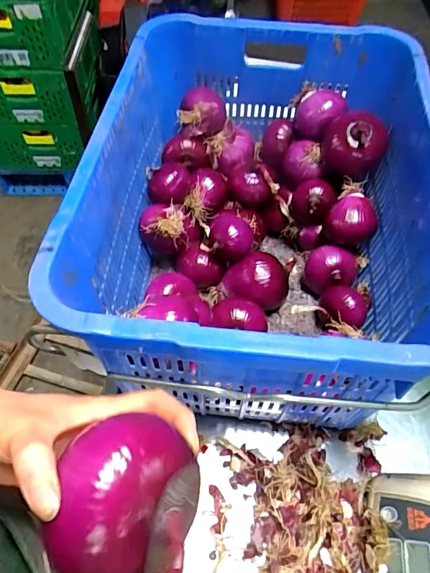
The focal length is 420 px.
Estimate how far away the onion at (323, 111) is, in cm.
70.1
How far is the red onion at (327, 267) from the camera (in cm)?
69.7
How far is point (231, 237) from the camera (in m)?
0.63
